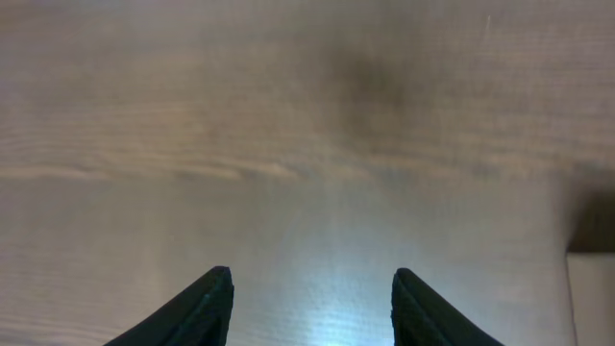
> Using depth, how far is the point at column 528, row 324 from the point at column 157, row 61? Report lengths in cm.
around 45.4 cm
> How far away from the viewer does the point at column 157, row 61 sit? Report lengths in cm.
around 35.7 cm
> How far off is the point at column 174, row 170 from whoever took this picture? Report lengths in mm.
around 339 mm
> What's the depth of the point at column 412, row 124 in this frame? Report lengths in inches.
around 11.7 in
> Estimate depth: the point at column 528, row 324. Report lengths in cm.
around 26.2 cm
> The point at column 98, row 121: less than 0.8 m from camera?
yes
